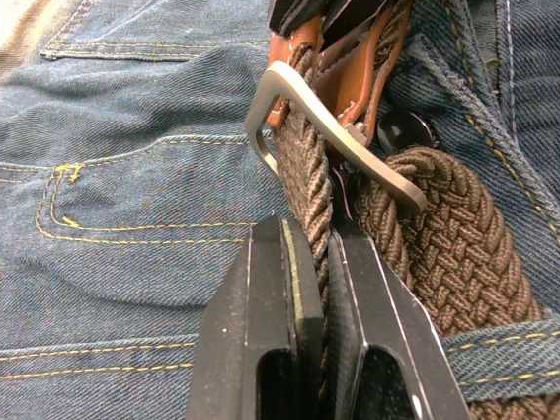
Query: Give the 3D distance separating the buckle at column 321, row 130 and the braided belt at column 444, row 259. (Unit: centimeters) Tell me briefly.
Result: 3.8 centimetres
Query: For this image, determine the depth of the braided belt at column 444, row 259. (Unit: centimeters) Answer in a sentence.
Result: The camera is 8.4 centimetres from the braided belt at column 444, row 259.
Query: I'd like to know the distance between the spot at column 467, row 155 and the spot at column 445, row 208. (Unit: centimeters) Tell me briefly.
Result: 2.5 centimetres or so.
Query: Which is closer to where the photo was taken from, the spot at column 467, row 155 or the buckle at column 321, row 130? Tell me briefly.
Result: The buckle at column 321, row 130, I think.
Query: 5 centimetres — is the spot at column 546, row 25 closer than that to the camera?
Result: No.
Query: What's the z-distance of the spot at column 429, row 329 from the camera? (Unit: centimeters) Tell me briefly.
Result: Roughly 6.0 centimetres from the viewpoint.
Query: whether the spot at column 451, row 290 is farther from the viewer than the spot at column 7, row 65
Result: No.
